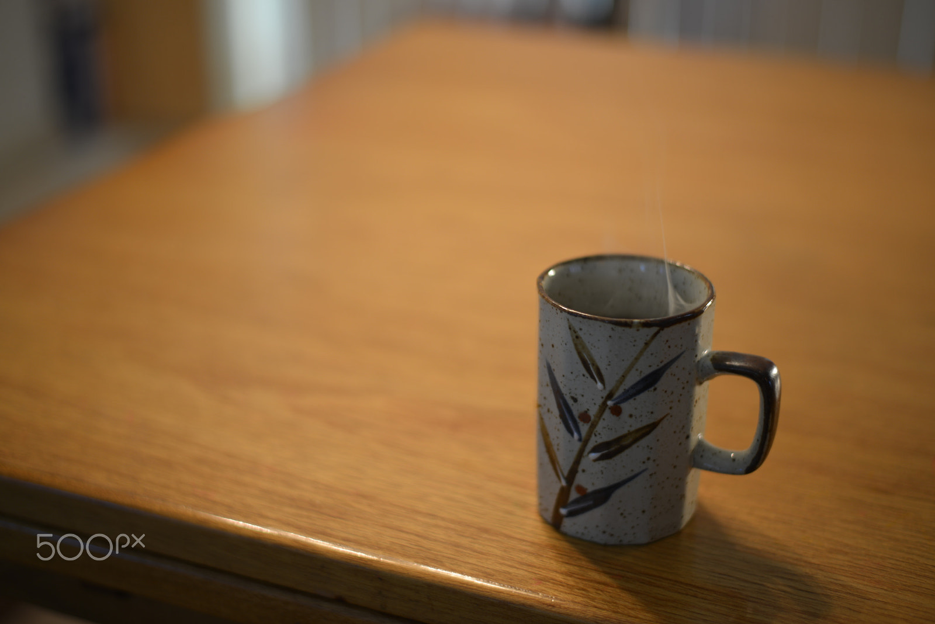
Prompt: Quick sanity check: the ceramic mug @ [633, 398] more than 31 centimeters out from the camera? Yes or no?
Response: yes

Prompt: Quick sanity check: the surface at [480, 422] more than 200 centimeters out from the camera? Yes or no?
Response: no

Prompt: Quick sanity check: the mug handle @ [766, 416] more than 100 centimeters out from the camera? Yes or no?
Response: no

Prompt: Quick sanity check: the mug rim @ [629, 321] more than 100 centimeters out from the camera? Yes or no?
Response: no

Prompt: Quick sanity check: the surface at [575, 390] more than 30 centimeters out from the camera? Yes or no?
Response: yes

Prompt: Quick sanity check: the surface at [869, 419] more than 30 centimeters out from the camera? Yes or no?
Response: yes

